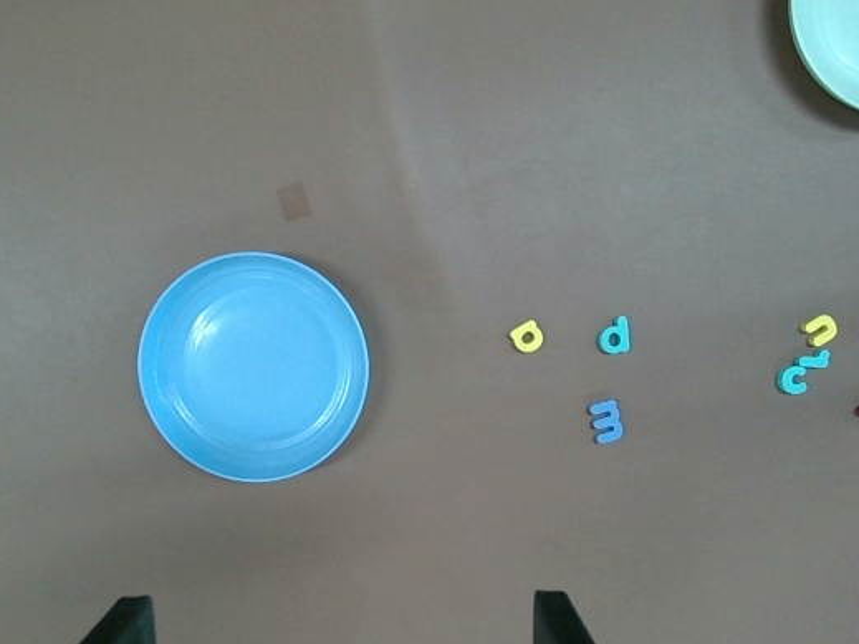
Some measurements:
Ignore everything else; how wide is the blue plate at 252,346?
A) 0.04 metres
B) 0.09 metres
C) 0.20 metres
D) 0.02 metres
C
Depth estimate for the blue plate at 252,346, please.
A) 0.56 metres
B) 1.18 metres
A
